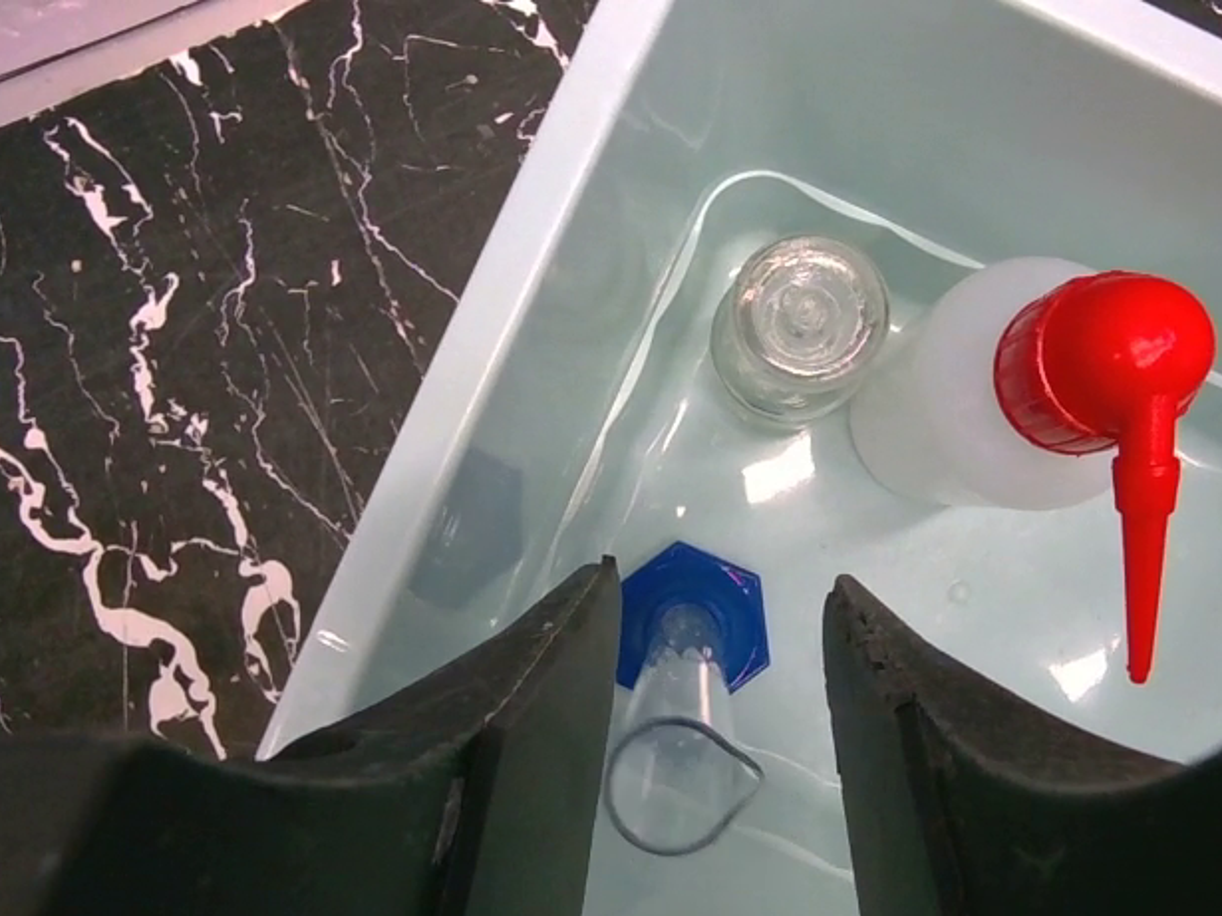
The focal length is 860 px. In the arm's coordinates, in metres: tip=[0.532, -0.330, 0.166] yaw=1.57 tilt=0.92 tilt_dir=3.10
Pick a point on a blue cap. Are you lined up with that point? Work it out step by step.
Blue cap: pixel (690, 577)
Where the gripper would land if lowered vertically: (702, 558)
Error right in the image ≈ -0.004 m
Error up in the image ≈ -0.006 m
Image right, in the arm's axes = (cos(yaw), sin(yaw)) = (cos(1.57), sin(1.57)) = (0.001, 1.000)
Image up, in the arm's axes = (-sin(yaw), cos(yaw)) = (-1.000, 0.001)
Move = error right · image right + error up · image up = -0.004 · (0.001, 1.000) + (-0.006) · (-1.000, 0.001) = (0.006, -0.004) m
Target = tip + move = (0.532, -0.330) + (0.006, -0.004) = (0.538, -0.334) m
Length of the move = √(0.006² + (-0.004)²) = 0.007 m
Lined up (within 0.02 m)? 0.007 < 0.02, so yes
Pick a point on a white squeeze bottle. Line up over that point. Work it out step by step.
White squeeze bottle: pixel (1022, 406)
Where the gripper would land if lowered vertically: (702, 558)
Error right in the image ≈ 0.061 m
Error up in the image ≈ 0.034 m
Image right, in the arm's axes = (cos(yaw), sin(yaw)) = (cos(1.57), sin(1.57)) = (0.001, 1.000)
Image up, in the arm's axes = (-sin(yaw), cos(yaw)) = (-1.000, 0.001)
Move = error right · image right + error up · image up = 0.061 · (0.001, 1.000) + 0.034 · (-1.000, 0.001) = (-0.034, 0.061) m
Target = tip + move = (0.532, -0.330) + (-0.034, 0.061) = (0.498, -0.269) m
Length of the move = √((-0.034)² + 0.061²) = 0.070 m
Lined up before the move (within 0.02 m)? 0.070 ≥ 0.02, so no
